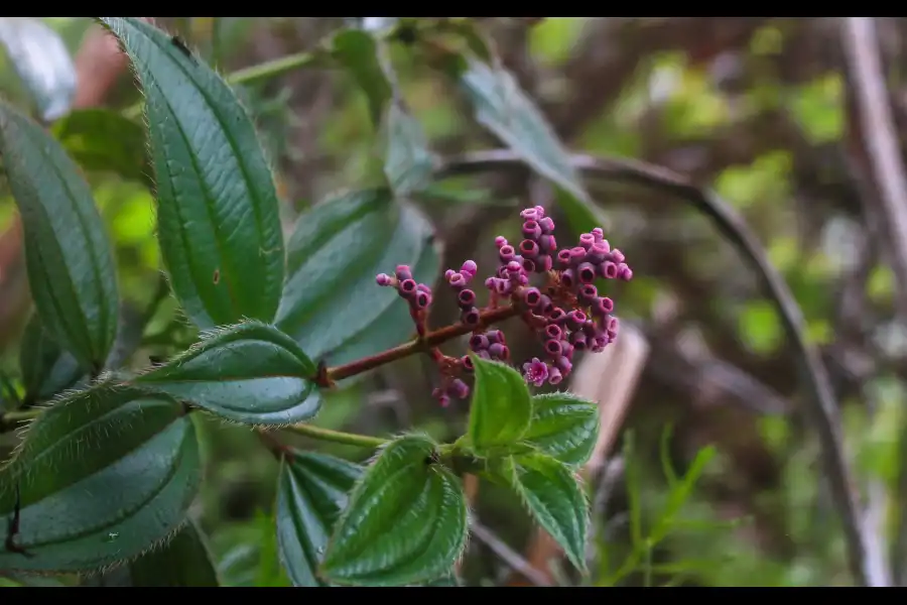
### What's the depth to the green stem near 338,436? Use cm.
28.1 centimetres.

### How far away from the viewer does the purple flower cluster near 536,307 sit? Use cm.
26.4 centimetres.

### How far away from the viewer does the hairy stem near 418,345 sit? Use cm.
27.3 centimetres.

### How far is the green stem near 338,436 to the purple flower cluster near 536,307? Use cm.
5.9 centimetres.

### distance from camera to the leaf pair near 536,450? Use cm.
25.9 centimetres.

